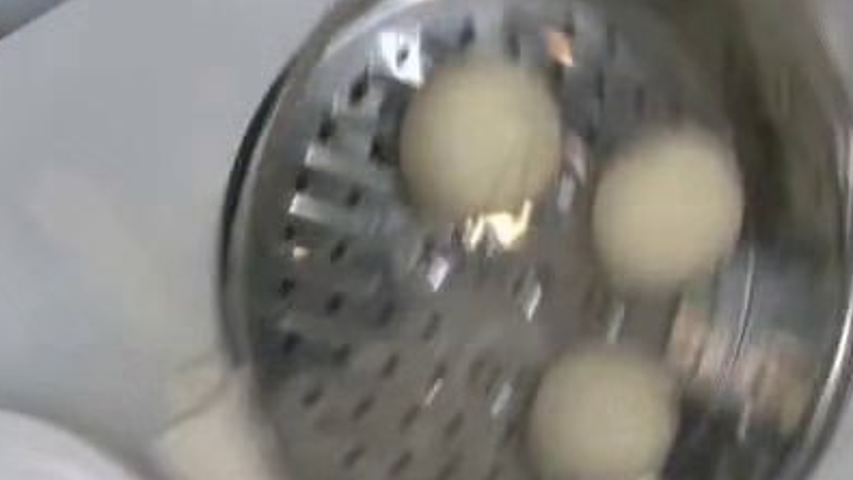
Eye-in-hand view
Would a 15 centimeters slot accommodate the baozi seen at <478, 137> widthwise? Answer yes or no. Yes
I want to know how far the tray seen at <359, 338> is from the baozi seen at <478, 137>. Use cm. 10.6 centimeters
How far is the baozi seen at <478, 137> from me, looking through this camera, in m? 0.311 meters
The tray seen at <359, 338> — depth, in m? 0.336 meters
